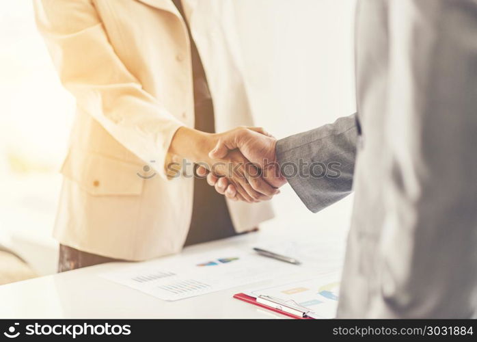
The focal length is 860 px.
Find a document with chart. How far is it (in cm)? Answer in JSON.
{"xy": [200, 273], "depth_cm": 173.8}
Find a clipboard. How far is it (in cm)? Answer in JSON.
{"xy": [277, 306], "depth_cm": 150.9}
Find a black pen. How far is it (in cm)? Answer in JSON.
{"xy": [277, 256], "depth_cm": 184.1}
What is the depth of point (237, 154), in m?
1.914
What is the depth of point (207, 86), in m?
2.067
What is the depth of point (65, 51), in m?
1.871
